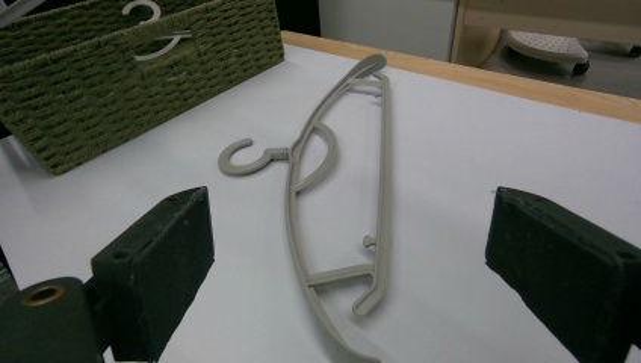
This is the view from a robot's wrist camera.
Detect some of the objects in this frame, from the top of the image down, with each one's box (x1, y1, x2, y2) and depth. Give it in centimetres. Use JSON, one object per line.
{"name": "green woven basket", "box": [0, 0, 284, 174], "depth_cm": 36.5}
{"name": "gray plastic hanger", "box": [218, 54, 392, 363], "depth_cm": 47.2}

